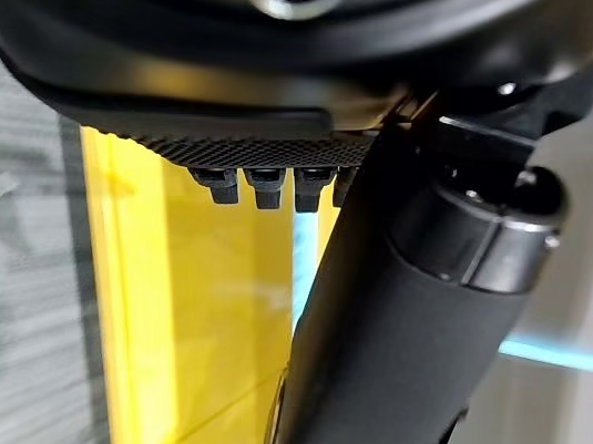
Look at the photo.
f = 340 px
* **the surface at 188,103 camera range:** 6.2 cm
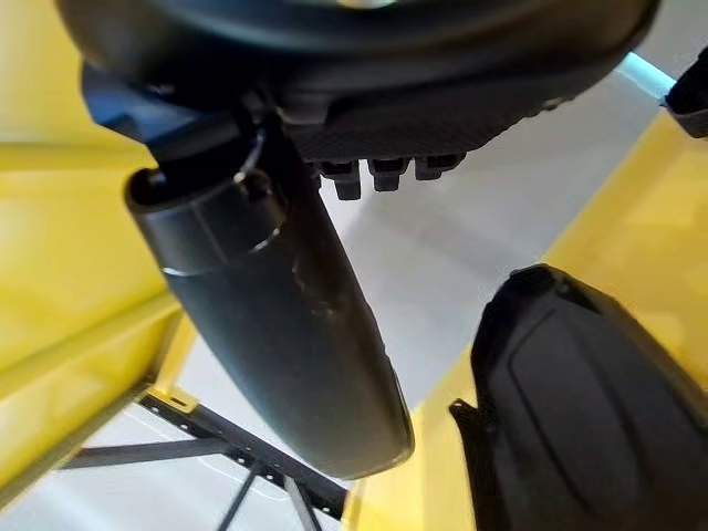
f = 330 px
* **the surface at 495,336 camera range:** 28.8 cm
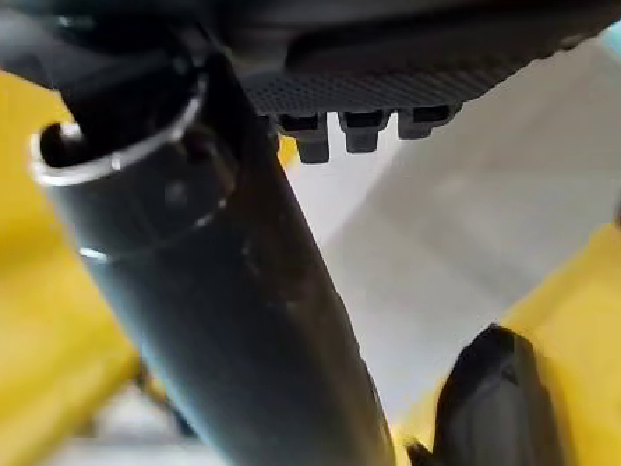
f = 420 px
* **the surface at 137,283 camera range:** 6.3 cm
